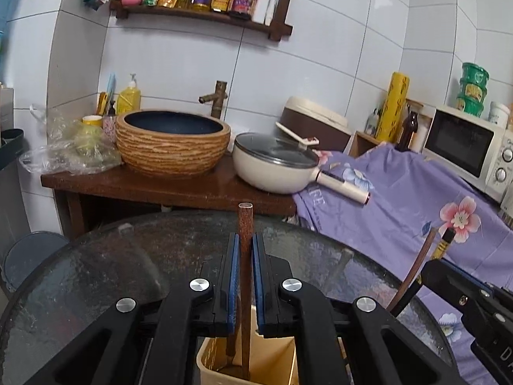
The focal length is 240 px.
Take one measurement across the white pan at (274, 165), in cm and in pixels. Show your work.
Actual size: about 39.2 cm
Opposite edges: (232, 154), (354, 184)
Size in pixels = sqrt((354 - 232)^2 + (184 - 154)^2) = 126 px
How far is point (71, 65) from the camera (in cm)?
58.2
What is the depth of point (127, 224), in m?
0.465
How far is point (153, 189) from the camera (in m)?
0.614
